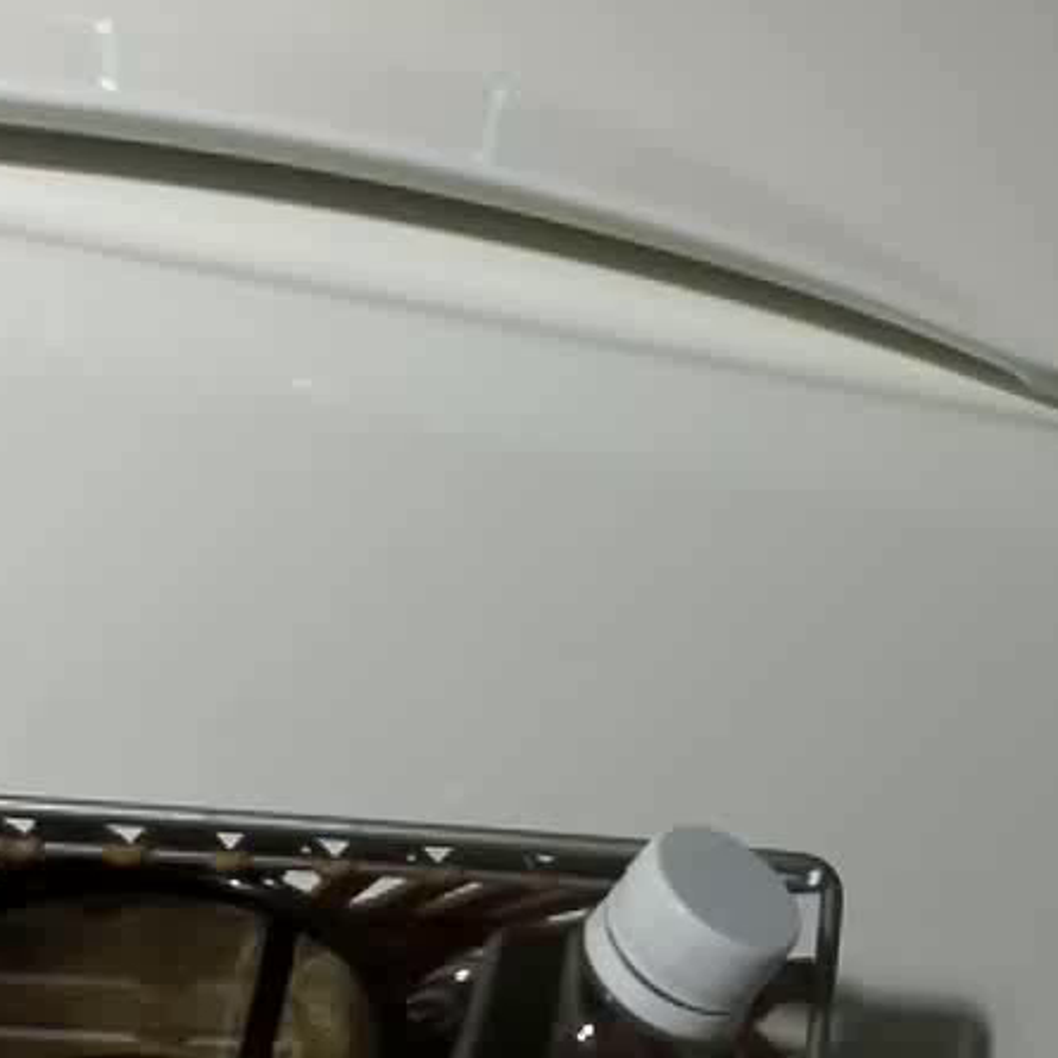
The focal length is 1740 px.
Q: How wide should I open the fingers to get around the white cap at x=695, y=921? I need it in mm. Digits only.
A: 29
